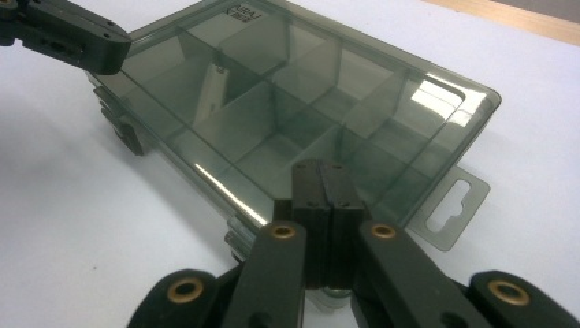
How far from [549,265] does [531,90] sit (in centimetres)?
13.9

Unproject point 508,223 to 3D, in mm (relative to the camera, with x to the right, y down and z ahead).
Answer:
(117, 32, 158)

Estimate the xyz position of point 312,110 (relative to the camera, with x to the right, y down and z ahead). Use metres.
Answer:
(0.012, -0.027, 0.150)

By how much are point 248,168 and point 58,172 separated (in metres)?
0.117

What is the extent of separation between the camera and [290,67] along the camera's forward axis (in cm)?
17.5

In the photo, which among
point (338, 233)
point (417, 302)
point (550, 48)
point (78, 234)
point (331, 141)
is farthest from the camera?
point (550, 48)

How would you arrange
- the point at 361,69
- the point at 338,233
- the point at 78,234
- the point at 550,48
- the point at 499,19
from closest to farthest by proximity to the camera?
the point at 338,233, the point at 78,234, the point at 361,69, the point at 550,48, the point at 499,19

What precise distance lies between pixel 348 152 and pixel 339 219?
67mm

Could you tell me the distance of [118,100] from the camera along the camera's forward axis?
0.156 metres

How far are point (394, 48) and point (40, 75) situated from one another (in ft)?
0.881

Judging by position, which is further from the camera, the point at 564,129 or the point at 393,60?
the point at 564,129

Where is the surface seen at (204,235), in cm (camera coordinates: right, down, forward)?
(-4.4, 3.8, 15.5)

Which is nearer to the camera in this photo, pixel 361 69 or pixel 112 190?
pixel 112 190

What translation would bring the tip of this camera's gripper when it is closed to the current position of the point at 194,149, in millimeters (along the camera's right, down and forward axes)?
(-51, -13, 20)

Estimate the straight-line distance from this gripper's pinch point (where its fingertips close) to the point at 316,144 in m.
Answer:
0.020

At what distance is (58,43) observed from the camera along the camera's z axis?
0.446 ft

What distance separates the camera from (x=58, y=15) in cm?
13.1

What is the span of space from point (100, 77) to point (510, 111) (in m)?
0.264

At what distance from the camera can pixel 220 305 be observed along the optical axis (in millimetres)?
57

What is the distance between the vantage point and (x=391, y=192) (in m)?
0.123

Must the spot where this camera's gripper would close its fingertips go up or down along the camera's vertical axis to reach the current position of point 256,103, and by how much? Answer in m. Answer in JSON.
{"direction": "up", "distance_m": 0.040}

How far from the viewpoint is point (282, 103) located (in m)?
0.165

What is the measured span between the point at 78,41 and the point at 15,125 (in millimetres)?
117

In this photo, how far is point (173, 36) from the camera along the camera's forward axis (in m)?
0.207

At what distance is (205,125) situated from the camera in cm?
14.5

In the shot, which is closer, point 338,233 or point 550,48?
point 338,233

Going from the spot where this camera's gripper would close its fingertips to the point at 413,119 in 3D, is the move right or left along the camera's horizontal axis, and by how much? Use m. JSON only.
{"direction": "right", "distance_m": 0.053}
